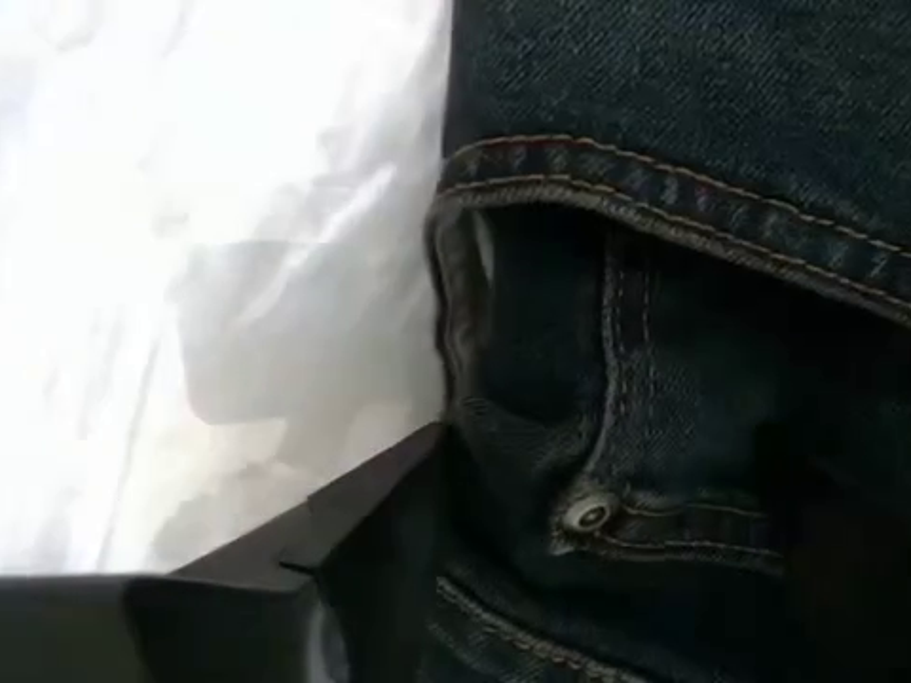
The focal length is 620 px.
Q: How far do I need to slide sideways to line up with the metal rivet at (593, 513)?
A: left 0.1 inches
